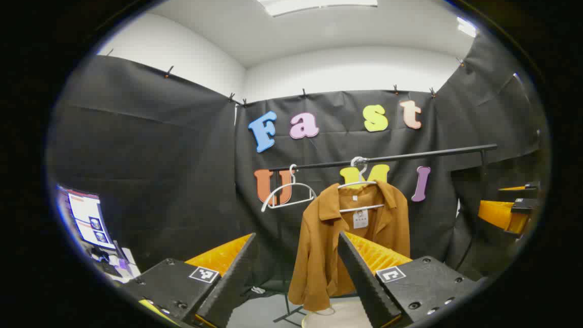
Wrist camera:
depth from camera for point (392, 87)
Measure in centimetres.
Close to 102.2 cm.
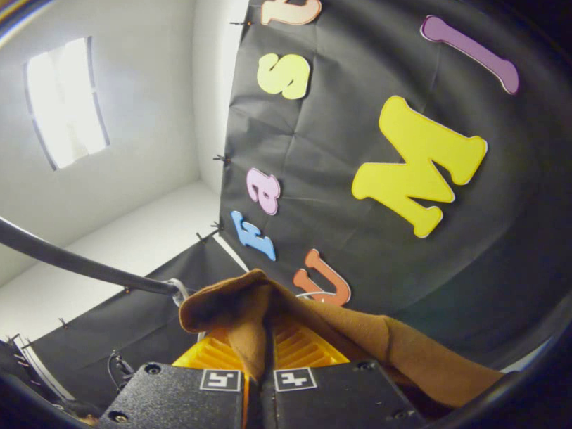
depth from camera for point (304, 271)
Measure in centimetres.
Close to 94.6 cm.
